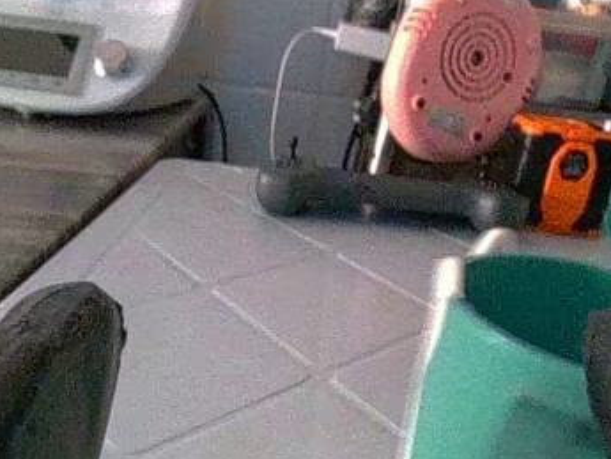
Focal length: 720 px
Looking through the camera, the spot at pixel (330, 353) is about 33.6 centimetres away.
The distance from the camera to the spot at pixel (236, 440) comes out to 26.2 centimetres.
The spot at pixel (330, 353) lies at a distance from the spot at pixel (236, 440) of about 8.5 centimetres.
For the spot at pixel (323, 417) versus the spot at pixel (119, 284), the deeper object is the spot at pixel (119, 284).
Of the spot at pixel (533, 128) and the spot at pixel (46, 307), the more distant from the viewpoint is the spot at pixel (533, 128).
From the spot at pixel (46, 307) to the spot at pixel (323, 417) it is 21.4 centimetres.
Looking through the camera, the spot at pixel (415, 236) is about 51.9 centimetres away.
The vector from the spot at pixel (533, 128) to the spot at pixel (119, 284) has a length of 33.7 centimetres.
